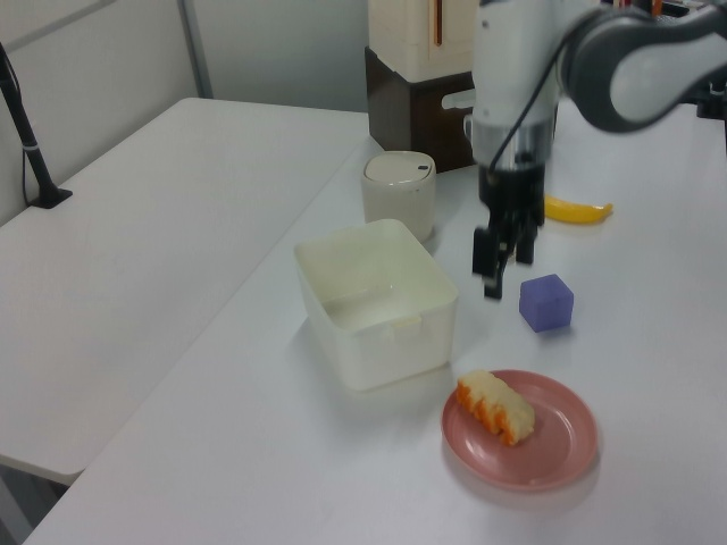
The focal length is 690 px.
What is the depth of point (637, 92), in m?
0.62
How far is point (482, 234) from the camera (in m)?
0.78
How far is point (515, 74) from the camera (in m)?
0.69
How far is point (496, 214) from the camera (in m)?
0.79
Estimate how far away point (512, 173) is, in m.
0.77
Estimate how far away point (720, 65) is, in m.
0.64
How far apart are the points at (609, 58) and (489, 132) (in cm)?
15.1
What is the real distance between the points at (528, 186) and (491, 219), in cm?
5.8
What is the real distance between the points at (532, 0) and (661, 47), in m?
0.13
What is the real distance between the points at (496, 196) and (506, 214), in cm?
2.3
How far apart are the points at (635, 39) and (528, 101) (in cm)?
12.4
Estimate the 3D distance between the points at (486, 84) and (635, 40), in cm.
15.1
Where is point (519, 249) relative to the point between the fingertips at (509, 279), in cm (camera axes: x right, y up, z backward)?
1.8, 3.9, -2.2
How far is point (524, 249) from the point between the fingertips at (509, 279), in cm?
4.9
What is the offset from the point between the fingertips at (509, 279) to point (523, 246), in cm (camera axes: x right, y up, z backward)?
2.1, 4.2, -1.7
